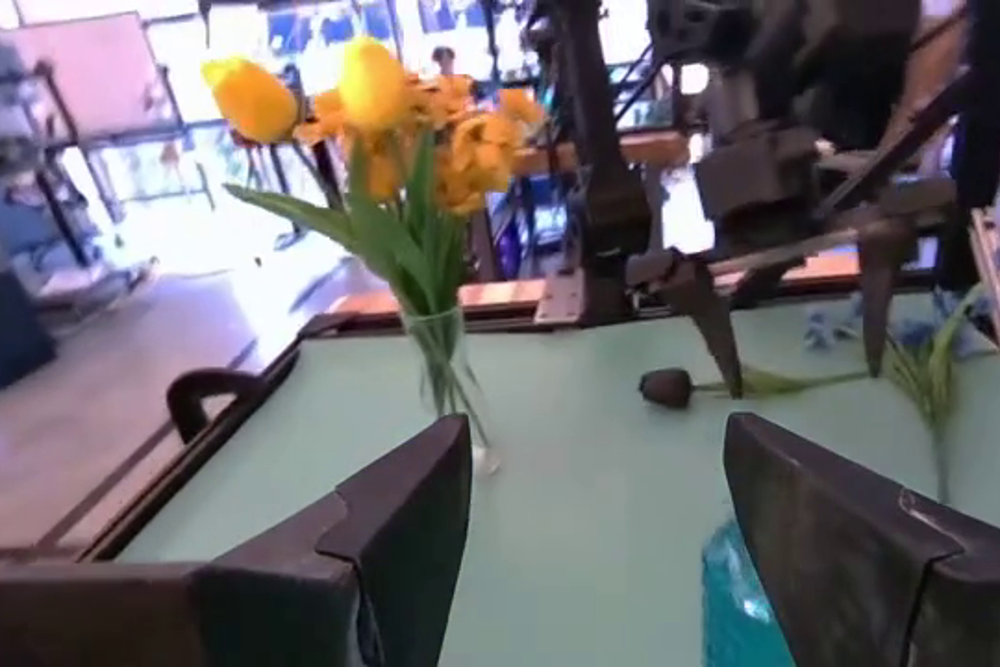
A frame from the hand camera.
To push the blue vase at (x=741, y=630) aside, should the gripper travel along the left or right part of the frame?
right
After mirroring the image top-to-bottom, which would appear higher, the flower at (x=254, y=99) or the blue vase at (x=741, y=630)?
the blue vase
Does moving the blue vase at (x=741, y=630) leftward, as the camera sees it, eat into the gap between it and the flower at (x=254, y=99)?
yes
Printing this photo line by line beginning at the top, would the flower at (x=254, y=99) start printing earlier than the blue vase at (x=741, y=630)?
yes
